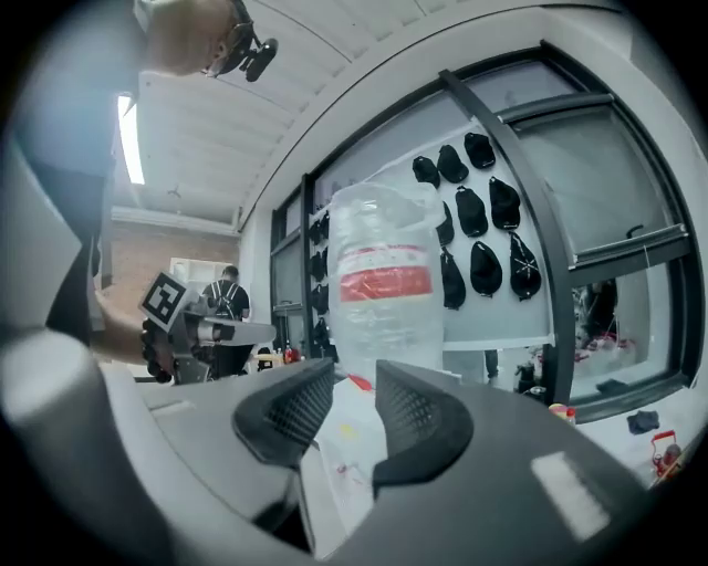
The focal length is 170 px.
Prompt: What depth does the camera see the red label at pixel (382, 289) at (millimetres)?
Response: Approximately 304 millimetres

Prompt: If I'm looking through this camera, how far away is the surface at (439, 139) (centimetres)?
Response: Approximately 79.7 centimetres

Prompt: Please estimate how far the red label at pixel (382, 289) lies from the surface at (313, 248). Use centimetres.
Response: Approximately 138.7 centimetres

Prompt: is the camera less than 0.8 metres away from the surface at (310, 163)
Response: No

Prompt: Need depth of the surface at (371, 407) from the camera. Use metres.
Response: Approximately 0.276 metres

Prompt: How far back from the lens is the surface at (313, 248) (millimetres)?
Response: Approximately 1569 millimetres

